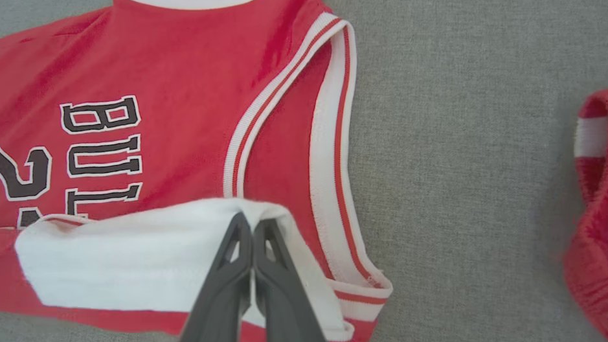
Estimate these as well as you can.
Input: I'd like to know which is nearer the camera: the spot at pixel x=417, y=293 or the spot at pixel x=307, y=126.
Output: Going with the spot at pixel x=417, y=293.
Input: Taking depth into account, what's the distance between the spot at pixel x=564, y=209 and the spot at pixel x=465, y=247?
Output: ~4.9 centimetres
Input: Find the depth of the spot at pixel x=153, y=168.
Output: I'd estimate 18.9 centimetres.
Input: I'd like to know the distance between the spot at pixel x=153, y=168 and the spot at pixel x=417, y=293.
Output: roughly 16.4 centimetres
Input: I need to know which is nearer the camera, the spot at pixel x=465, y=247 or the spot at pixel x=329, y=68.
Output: The spot at pixel x=465, y=247 is the nearer one.
